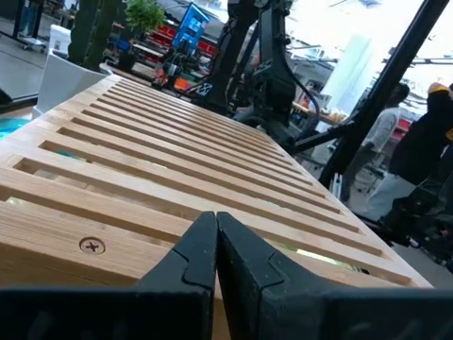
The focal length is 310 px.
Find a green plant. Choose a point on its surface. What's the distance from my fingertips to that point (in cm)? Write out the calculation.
Where the fingertips would meet: at (218, 225), depth ≈ 11.0 cm
Green plant: at (145, 14), depth ≈ 181.0 cm
Forward = object depth − fingertip depth = 181.0 − 11.0 = 170.0 cm
Right of the fingertips ≈ -27.7 cm
Down from the fingertips ≈ -95.9 cm
Total distance = √(forward² + right² + down²) = √(170.0² + (-27.7)² + (-95.9)²) = 197.1 cm
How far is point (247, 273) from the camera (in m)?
0.07
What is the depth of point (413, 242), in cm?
84.2
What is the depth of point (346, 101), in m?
4.33
